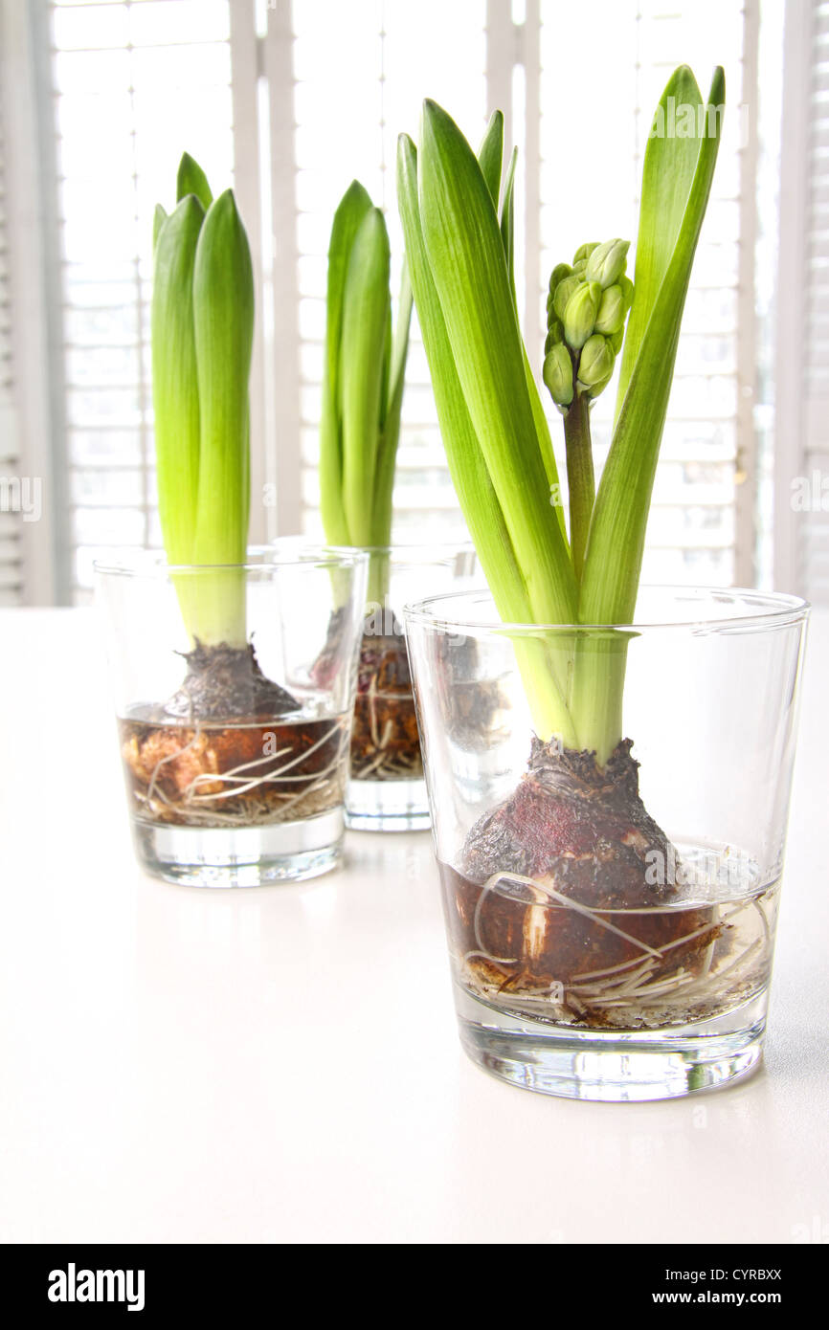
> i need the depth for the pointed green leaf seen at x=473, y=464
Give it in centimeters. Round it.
43 cm
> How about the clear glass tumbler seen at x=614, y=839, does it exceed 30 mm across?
yep
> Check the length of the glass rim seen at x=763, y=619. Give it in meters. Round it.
0.08 m
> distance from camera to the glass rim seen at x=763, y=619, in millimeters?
395 mm
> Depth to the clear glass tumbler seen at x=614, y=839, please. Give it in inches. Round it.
16 in
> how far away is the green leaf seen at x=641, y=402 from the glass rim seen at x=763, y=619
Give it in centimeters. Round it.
5 cm
